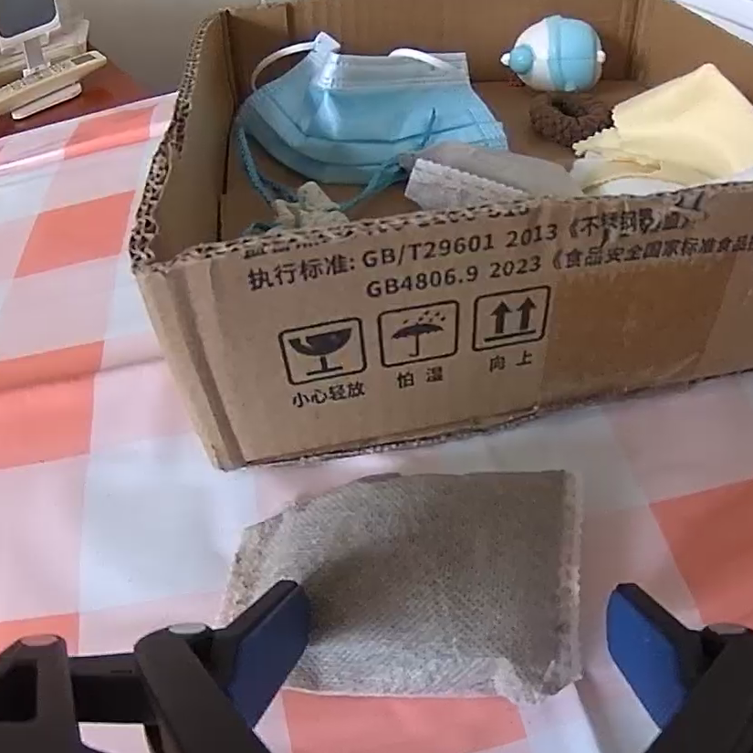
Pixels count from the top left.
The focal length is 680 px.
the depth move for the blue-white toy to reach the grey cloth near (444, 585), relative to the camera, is closer
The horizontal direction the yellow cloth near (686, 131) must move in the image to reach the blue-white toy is left.
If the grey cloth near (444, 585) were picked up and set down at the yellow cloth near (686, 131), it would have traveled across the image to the right.
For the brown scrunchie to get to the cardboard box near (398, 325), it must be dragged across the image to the left.
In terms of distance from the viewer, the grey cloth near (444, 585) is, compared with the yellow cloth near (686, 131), closer.
